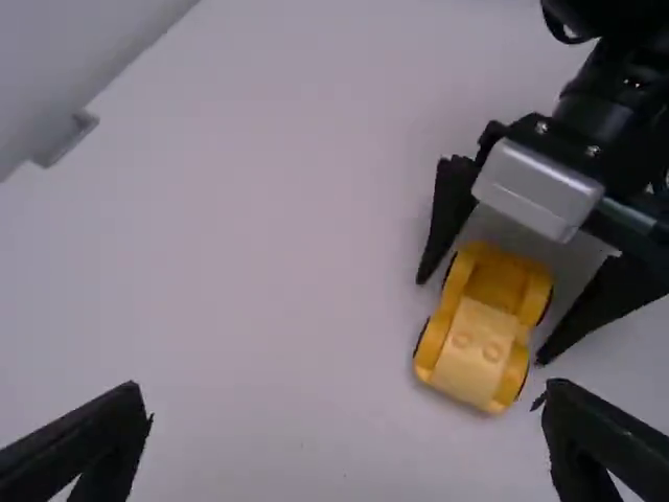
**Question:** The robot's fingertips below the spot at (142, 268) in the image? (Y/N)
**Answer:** Y

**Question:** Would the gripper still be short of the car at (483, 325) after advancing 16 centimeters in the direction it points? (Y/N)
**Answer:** N

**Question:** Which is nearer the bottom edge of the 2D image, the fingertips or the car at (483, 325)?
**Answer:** the fingertips

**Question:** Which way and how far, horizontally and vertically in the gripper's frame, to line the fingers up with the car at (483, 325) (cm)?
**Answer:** right: 7.3 centimeters; down: 5.6 centimeters

